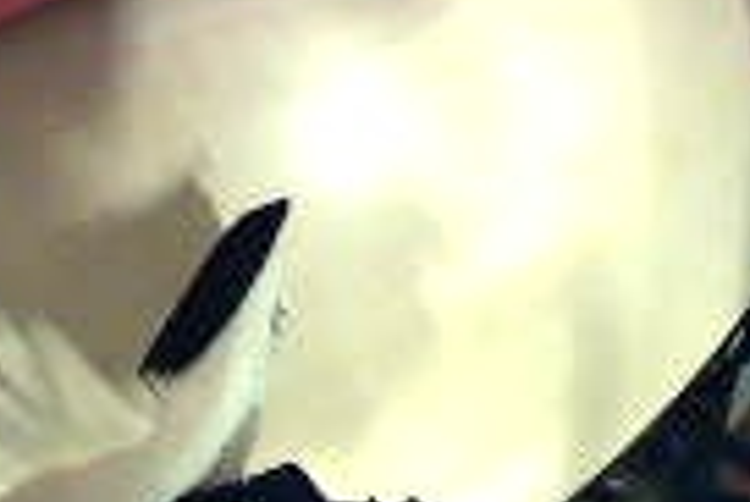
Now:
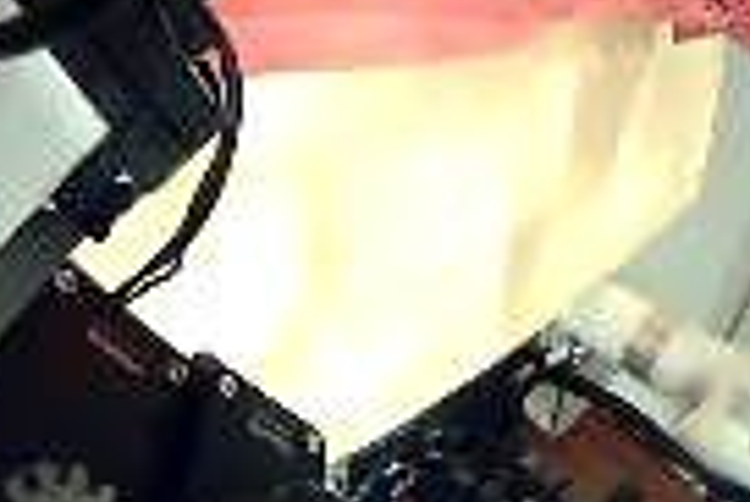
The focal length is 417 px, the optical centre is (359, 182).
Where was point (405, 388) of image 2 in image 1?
[644, 384]
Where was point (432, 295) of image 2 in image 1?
[686, 178]
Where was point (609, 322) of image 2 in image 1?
out of view
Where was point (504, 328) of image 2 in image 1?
out of view
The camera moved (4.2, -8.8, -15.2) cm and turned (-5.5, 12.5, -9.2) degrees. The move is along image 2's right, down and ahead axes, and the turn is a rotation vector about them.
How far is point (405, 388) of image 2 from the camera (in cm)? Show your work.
Match in image 1: (644, 384)
Lens distortion: too large to triangulate
Depth ~ 35.3 cm
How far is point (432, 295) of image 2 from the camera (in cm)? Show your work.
Match in image 1: (686, 178)
Lens distortion: too large to triangulate
Depth ~ 32.2 cm
